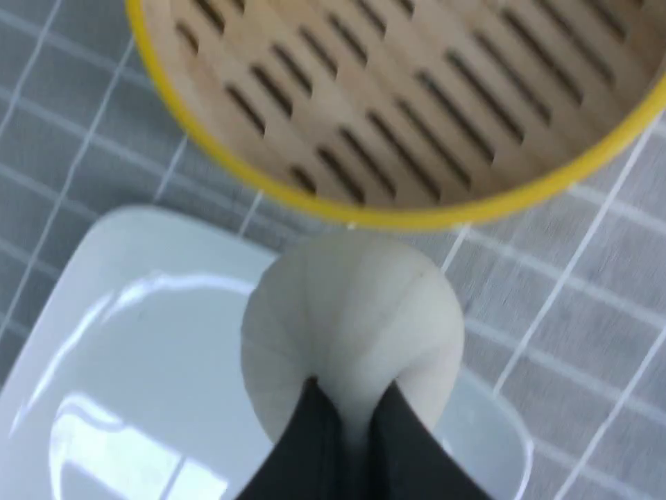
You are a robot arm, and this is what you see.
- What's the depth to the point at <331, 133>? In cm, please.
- Roughly 28.1 centimeters from the viewpoint.
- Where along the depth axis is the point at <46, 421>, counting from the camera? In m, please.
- Maybe 0.338 meters.
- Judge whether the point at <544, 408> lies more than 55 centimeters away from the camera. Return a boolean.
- false
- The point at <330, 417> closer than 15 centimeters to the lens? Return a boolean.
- true
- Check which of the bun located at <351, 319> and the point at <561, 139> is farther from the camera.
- The point at <561, 139> is more distant.
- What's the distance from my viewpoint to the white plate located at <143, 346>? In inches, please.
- 12.8 inches, roughly.
